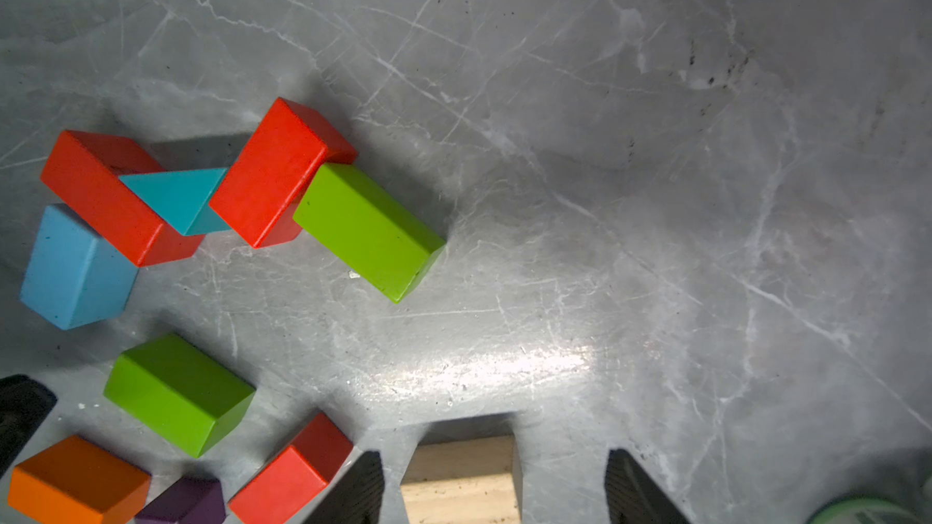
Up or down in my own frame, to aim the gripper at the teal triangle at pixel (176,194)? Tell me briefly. The gripper should go up.
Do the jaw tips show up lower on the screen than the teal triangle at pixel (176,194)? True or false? True.
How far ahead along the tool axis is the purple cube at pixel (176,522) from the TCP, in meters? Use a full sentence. Only counting the approach direction, the purple cube at pixel (176,522) is forward of the fingertip plane by 0.058 m.
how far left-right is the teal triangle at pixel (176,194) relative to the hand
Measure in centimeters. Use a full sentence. Taken left-right from the claw, the teal triangle at pixel (176,194) is located 14.2 cm left.
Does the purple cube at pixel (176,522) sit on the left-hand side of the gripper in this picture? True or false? True
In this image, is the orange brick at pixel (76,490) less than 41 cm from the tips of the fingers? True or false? True
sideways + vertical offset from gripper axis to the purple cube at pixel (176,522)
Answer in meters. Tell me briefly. Go 0.179 m left and 0.125 m down.
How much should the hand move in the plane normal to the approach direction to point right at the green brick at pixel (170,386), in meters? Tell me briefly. Shift 0.166 m left and 0.045 m down.
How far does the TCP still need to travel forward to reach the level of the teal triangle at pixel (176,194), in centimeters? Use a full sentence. To be level with the teal triangle at pixel (176,194), the gripper must still advance 9.6 cm.
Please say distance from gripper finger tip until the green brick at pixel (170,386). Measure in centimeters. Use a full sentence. Distance from the claw tips to the green brick at pixel (170,386) is estimated at 18.9 cm.
